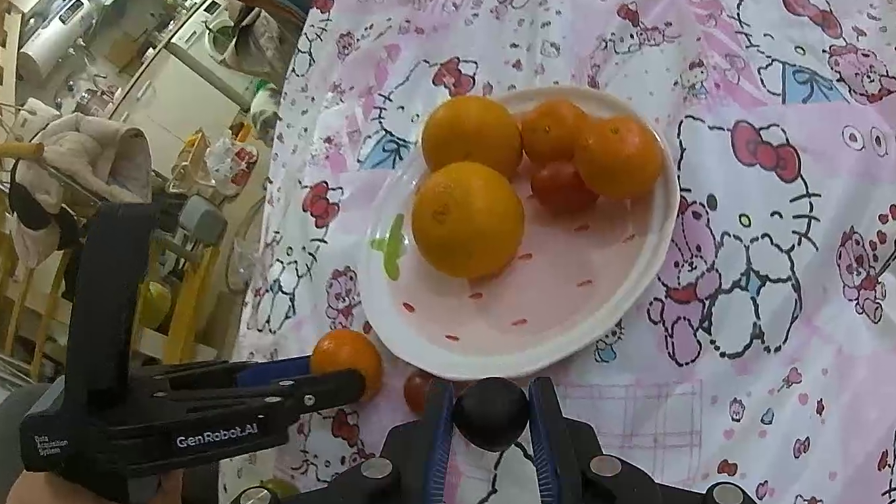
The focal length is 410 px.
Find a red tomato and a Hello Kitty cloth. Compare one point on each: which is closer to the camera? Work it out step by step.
Red tomato: at (559, 190), depth ≈ 21.3 cm
Hello Kitty cloth: at (827, 344), depth ≈ 13.6 cm
Depths: 13.6 < 21.3
Closer: Hello Kitty cloth
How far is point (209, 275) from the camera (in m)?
1.243
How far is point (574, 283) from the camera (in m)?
0.210
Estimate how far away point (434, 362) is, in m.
0.200
